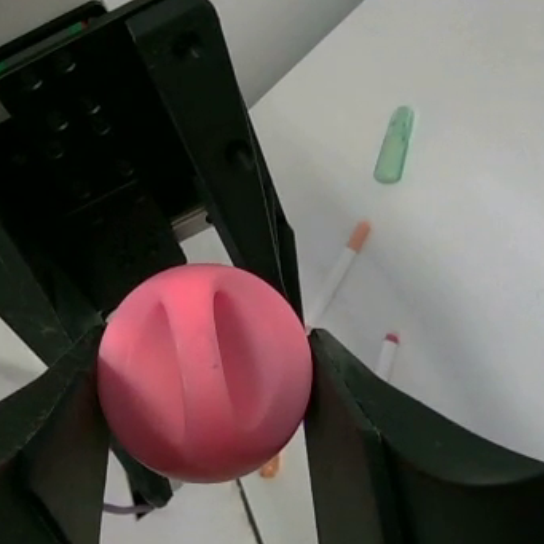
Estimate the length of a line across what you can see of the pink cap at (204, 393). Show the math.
Real size ~ 4.1 cm
Endpoints: (204, 265), (204, 480)
Apparent size = 480 - 265 = 215 px
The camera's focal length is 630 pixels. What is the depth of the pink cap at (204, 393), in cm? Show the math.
Distance = focal length * real size / apparent size = 630 * 4.1 / 215 = 12.0 cm
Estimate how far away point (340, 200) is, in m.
0.656
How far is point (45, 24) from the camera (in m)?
0.171
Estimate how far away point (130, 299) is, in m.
0.130
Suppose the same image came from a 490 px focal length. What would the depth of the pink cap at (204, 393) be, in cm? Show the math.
Distance = focal length * real size / apparent size = 490 * 4.1 / 215 = 9.3 cm
